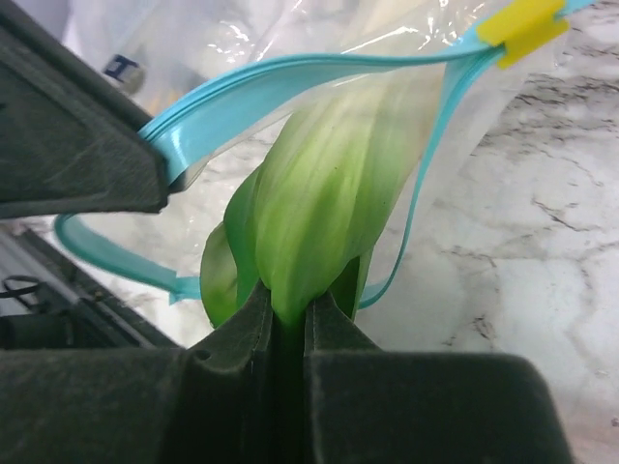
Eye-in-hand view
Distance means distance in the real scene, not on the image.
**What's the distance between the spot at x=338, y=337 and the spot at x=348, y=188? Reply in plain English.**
It comes to 1.7 inches.

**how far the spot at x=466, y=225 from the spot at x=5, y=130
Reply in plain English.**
Around 8.2 inches.

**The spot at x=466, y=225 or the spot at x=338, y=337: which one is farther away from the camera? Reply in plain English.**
The spot at x=466, y=225 is further.

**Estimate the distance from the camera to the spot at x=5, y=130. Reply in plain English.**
The spot at x=5, y=130 sits about 3.0 inches away.

